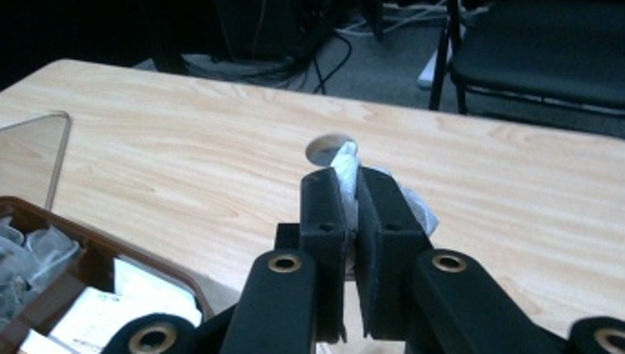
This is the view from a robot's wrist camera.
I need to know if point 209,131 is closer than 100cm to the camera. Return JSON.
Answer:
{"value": true}
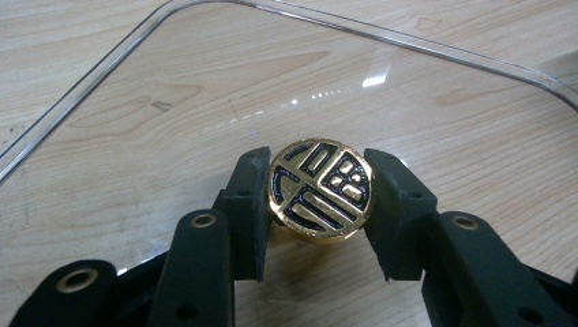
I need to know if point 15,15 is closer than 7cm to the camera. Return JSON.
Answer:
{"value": false}
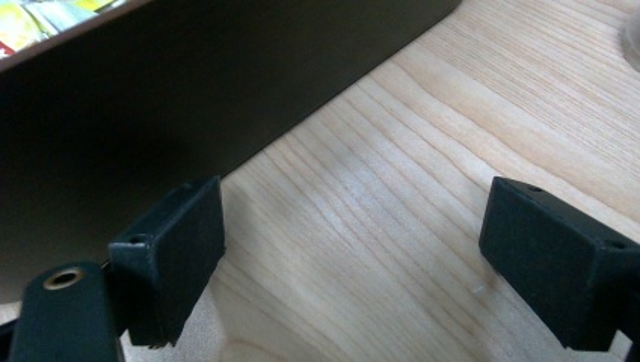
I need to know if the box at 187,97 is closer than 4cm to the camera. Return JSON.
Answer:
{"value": false}
